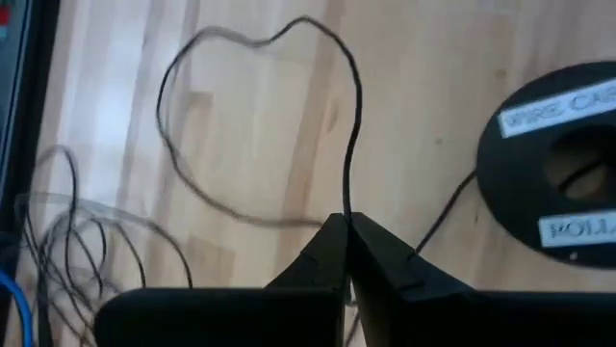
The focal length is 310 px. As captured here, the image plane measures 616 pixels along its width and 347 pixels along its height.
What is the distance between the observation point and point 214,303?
0.113ft

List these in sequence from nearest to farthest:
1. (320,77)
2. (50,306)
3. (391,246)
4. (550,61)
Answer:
1. (391,246)
2. (550,61)
3. (320,77)
4. (50,306)

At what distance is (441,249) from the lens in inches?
6.00

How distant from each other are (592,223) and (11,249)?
453 millimetres

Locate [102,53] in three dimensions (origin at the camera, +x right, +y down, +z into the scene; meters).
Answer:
(-0.190, -0.112, 0.281)

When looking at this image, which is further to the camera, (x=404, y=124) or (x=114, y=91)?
(x=114, y=91)

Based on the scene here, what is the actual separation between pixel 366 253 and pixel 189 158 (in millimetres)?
186

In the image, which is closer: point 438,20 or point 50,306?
point 438,20

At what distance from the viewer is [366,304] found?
7.7 centimetres

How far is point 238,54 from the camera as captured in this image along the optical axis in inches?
8.44

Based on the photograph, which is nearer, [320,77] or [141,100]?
[320,77]

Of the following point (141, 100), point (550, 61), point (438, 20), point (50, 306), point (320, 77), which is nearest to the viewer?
point (550, 61)

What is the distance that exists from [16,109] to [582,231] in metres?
0.44

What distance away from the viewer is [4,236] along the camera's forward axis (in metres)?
0.31

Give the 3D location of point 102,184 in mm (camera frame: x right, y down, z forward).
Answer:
(-180, 7, 267)

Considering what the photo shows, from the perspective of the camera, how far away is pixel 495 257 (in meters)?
0.14

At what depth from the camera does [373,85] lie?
172mm

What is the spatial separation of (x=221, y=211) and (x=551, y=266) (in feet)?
0.60

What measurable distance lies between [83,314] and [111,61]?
222 millimetres

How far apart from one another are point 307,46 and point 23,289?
353mm

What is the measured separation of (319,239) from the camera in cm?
8.1

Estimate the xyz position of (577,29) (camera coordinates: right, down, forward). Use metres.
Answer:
(0.117, -0.064, 0.135)

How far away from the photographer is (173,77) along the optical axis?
0.786 ft
